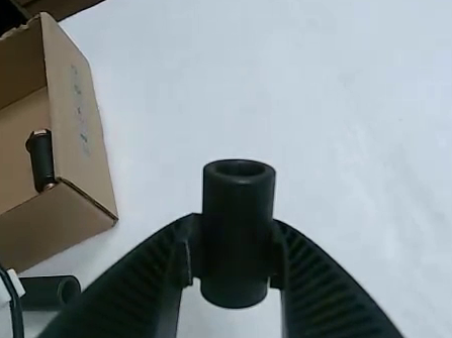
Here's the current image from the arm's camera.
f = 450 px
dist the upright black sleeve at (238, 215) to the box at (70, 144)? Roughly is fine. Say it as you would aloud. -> Seven inches.
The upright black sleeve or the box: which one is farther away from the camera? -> The box.
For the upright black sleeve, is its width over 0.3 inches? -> Yep.
